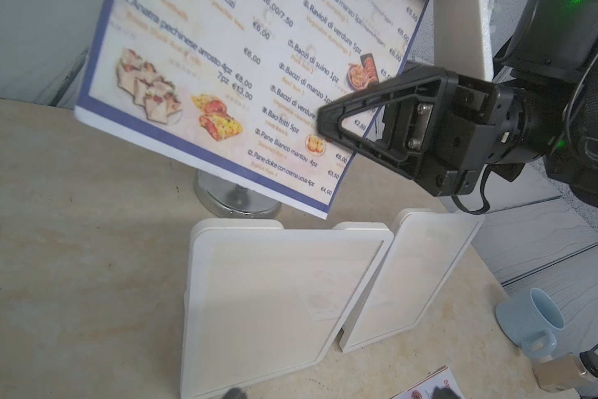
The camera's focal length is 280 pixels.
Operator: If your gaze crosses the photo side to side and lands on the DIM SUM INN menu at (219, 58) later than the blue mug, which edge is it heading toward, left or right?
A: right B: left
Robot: B
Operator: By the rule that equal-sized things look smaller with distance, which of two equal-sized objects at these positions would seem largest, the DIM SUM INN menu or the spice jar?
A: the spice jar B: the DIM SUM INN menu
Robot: B
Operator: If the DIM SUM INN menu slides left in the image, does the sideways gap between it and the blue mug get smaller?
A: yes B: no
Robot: B
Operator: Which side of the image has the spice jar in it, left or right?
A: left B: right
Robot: B
